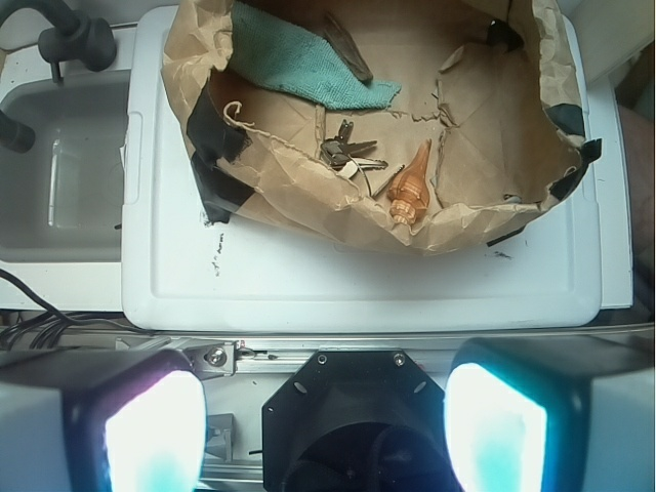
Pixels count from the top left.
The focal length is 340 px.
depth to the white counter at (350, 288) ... 0.273 m
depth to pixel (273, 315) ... 0.273 m
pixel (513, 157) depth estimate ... 0.271 m
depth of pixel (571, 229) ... 0.272 m
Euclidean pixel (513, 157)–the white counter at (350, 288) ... 0.173 m
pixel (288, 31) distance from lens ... 0.254 m
